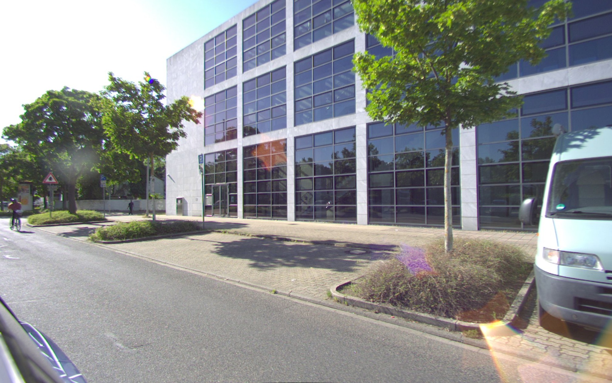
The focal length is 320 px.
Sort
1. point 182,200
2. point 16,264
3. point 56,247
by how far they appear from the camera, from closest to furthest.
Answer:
1. point 16,264
2. point 56,247
3. point 182,200

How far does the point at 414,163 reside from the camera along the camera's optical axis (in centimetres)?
4590

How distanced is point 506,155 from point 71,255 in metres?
22.9

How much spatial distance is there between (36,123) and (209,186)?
11696 millimetres

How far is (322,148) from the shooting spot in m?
18.8

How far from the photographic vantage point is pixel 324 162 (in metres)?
18.7

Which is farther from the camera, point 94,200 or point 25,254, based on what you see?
point 94,200

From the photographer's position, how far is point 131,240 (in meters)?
12.1

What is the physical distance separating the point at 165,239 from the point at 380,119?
33.2 ft

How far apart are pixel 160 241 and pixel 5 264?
4.94 meters

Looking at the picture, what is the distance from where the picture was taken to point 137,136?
46.0 ft

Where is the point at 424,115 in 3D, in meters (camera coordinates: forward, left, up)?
(5.68, -2.19, 1.30)

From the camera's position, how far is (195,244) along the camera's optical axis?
37.7ft

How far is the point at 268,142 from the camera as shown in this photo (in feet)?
72.0

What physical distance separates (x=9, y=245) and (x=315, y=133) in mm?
14772

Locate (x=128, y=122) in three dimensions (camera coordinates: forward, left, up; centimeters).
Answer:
(1423, 772, 295)

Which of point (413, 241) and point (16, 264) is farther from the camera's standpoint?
point (413, 241)

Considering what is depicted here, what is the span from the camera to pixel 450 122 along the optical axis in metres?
5.90

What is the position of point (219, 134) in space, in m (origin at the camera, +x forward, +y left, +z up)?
(25.84, 6.67, 4.39)

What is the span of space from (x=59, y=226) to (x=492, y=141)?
25.0 metres

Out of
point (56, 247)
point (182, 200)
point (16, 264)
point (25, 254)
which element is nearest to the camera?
point (16, 264)

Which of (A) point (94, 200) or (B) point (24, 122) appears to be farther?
(A) point (94, 200)

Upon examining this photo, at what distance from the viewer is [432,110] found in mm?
5867
